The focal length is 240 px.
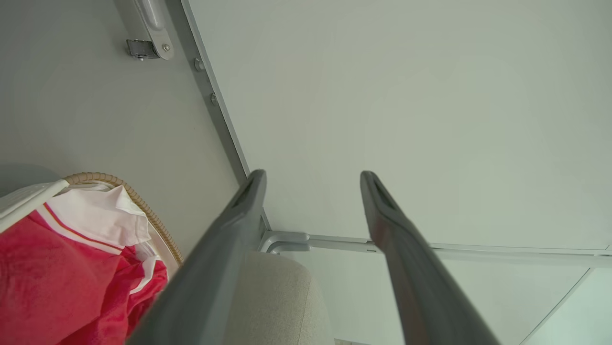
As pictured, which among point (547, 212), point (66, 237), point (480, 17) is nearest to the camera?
point (66, 237)

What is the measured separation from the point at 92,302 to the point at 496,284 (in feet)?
3.831

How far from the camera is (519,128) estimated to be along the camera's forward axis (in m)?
0.521

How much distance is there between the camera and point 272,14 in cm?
50.6

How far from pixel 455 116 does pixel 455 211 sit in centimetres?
32.4

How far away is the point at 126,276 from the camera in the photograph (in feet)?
1.049

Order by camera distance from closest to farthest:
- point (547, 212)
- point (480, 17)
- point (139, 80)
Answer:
point (480, 17) → point (139, 80) → point (547, 212)

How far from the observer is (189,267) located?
2.45 inches

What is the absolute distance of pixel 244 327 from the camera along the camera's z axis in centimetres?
50.9

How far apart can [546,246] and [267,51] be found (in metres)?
1.019

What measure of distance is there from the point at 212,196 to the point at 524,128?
0.842 metres

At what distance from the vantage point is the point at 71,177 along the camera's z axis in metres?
0.260

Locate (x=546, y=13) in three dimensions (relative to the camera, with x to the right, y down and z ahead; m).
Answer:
(0.432, -0.273, 0.393)

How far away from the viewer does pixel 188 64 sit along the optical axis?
633 mm

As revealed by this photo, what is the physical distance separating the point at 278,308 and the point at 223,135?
0.544 metres

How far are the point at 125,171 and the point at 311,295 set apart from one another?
0.525 metres

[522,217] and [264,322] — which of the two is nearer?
[264,322]

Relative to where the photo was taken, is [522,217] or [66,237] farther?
[522,217]

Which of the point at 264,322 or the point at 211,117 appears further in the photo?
the point at 211,117

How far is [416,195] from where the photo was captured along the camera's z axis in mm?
710

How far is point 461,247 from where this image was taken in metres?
0.800

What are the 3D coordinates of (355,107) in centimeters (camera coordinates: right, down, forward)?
(12.2, -14.4, 59.0)

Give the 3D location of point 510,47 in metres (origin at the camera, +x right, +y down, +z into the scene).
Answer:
(0.398, -0.228, 0.439)
